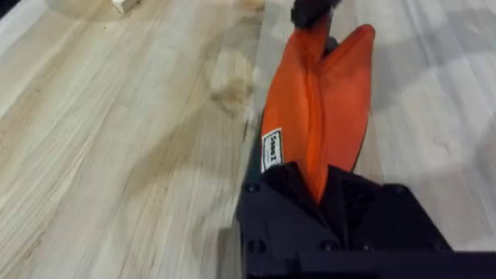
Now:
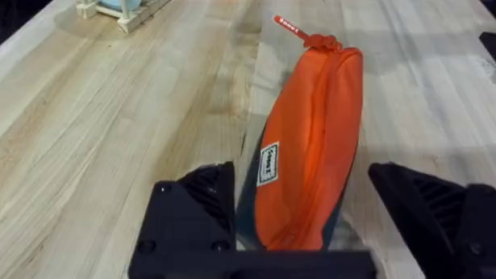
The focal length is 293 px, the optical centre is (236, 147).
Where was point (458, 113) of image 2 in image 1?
[473, 95]
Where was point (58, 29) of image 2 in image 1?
[50, 10]
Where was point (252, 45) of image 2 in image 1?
[255, 24]
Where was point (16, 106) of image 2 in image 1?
[9, 94]
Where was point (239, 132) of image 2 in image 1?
[241, 118]
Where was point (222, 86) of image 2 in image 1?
[224, 70]
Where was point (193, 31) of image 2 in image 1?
[192, 10]
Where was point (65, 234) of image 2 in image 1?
[63, 229]
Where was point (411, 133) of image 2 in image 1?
[422, 118]
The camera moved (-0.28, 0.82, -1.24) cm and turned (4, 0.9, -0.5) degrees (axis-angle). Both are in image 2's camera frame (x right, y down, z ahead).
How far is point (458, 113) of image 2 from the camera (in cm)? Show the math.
In image 1: (473, 95)
Lens distortion: small
With the camera's turn undone = (473, 95) rotated by (-4, -0.9, 0.5) degrees = (464, 118)
Parallax in x = 464 - 458 = 6 px, too small to triangulate
Depth: about 37.7 cm
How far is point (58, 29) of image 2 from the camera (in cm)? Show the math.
In image 1: (50, 10)
Lens distortion: small
With the camera's turn undone = (50, 10) rotated by (-4, -0.9, 0.5) degrees = (50, 31)
Parallax in x = 50 - 58 = -8 px, too small to triangulate
Depth: about 39.7 cm
